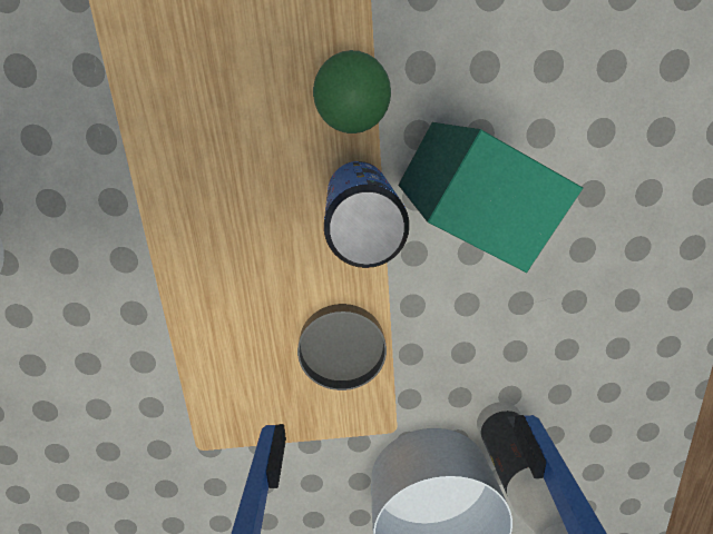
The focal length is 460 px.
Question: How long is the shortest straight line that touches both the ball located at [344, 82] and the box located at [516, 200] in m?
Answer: 0.04 meters

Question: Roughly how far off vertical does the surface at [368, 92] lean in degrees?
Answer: 69°

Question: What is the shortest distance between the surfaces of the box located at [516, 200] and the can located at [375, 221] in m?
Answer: 0.01 meters

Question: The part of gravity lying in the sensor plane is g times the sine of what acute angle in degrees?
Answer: 19°

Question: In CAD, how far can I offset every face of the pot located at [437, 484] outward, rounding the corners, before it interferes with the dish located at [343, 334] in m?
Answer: 0.09 meters

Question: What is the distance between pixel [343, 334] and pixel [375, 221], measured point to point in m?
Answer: 0.19 meters

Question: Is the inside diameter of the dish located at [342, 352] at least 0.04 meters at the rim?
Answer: yes

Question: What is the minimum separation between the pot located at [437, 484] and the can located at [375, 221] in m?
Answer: 0.24 meters

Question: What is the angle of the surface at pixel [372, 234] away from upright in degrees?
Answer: 90°

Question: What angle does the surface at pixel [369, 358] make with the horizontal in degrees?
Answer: 0°

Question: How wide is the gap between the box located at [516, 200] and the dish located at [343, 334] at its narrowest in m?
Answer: 0.12 meters

